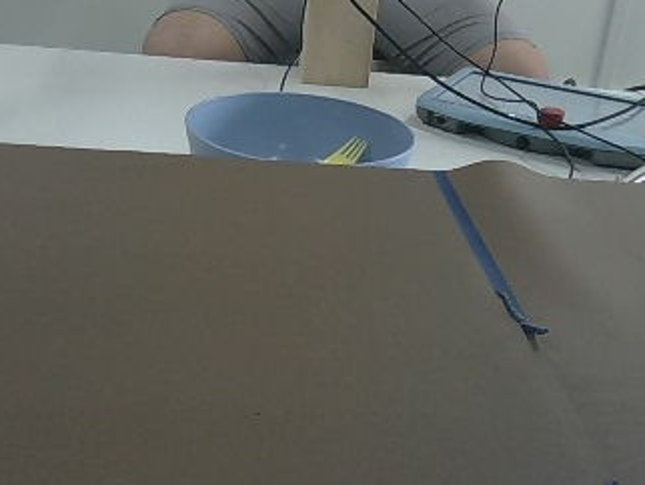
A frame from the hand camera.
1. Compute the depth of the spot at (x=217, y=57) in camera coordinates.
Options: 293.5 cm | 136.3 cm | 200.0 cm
136.3 cm
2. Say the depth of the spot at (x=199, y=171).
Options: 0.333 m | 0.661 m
0.661 m
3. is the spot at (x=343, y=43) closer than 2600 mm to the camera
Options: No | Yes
Yes
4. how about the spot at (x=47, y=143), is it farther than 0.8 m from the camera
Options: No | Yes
Yes
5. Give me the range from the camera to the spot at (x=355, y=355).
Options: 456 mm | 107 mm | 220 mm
456 mm
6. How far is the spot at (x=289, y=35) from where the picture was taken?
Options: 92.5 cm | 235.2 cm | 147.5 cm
147.5 cm
